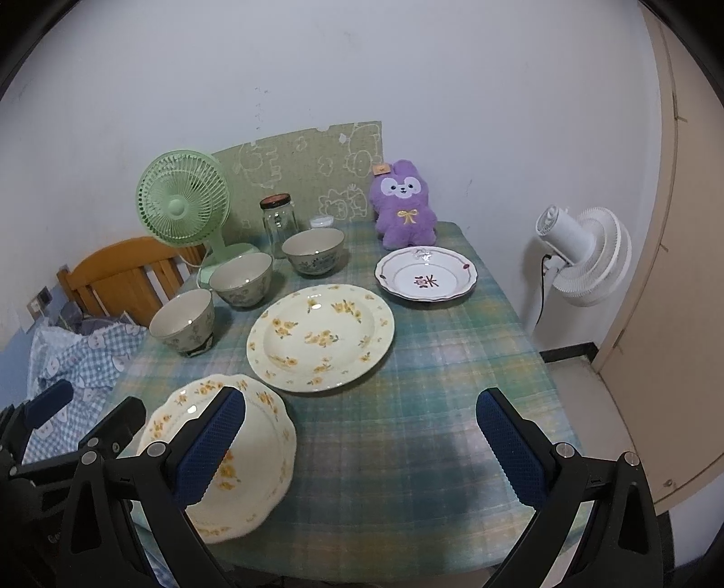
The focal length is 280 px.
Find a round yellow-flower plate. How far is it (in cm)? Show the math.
Position in the image: (321, 337)
Edges: (249, 363), (392, 313)
Size in the image = sqrt((392 - 249)^2 + (363 - 313)^2) = 151 px
Actual size ≈ 20.0 cm
Depth = focal length * actual size / size in the image = 280 * 20.0 / 151 = 37.1 cm
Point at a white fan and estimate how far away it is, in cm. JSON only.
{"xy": [584, 258], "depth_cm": 52.3}
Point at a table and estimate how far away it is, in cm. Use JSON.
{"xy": [407, 430], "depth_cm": 27.6}
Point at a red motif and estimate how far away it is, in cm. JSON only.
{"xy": [429, 280], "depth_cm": 47.8}
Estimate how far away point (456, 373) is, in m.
0.33
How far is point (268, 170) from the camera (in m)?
0.62
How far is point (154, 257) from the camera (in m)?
0.71
